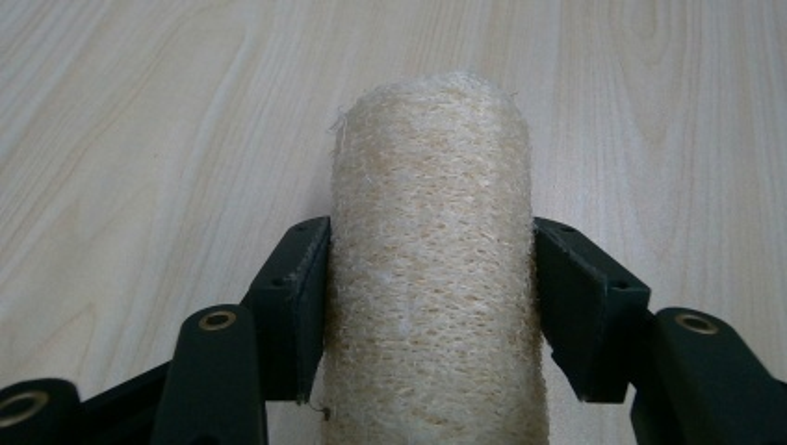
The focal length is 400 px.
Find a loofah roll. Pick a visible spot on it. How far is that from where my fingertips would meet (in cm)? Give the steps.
Where the fingertips would meet: at (428, 249), depth ≈ 11.4 cm
Loofah roll: at (435, 382), depth ≈ 5.9 cm
Forward = object depth − fingertip depth = 5.9 − 11.4 = -5.5 cm
Right of the fingertips ≈ -0.4 cm
Down from the fingertips ≈ 1.6 cm
Total distance = √(forward² + right² + down²) = √((-5.5)² + (-0.4)² + 1.6²) = 5.7 cm
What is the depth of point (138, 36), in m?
0.161
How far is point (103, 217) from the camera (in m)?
0.131
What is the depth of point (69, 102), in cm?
14.8
